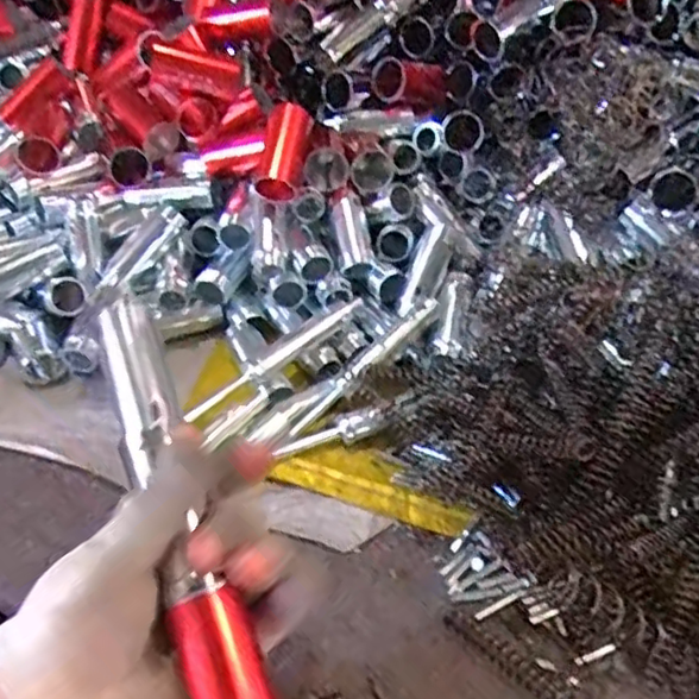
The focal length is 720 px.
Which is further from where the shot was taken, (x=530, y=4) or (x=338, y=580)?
(x=530, y=4)

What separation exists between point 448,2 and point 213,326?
1.058 ft

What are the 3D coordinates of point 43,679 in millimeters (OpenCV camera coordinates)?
(-102, 109, 239)

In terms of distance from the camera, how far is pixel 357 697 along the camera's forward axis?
35.3 centimetres

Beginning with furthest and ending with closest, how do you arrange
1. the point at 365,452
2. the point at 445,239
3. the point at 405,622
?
the point at 445,239 → the point at 365,452 → the point at 405,622

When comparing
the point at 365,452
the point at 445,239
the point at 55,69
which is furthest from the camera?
the point at 55,69

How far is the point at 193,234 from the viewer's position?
0.53 m

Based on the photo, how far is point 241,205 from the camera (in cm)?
52.3

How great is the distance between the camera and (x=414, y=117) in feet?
1.86

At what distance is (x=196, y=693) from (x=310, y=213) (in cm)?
35.3

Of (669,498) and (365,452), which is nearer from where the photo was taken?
(669,498)

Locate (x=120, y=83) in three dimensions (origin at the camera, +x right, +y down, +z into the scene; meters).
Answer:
(-0.191, -0.222, 0.602)

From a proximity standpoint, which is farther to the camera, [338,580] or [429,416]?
[429,416]

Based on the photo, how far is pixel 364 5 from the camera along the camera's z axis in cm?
56.7

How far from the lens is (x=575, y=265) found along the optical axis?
494 mm

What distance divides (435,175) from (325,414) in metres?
0.22

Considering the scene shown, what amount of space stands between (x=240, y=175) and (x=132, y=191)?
0.08 meters

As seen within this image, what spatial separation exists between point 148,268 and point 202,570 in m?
0.31

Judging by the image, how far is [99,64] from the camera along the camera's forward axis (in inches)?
23.89

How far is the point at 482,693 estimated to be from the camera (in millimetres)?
357

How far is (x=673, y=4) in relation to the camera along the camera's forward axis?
52.4 centimetres

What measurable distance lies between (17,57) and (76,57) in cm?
5.7

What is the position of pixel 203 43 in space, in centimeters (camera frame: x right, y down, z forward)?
(-11.1, -23.3, 54.8)
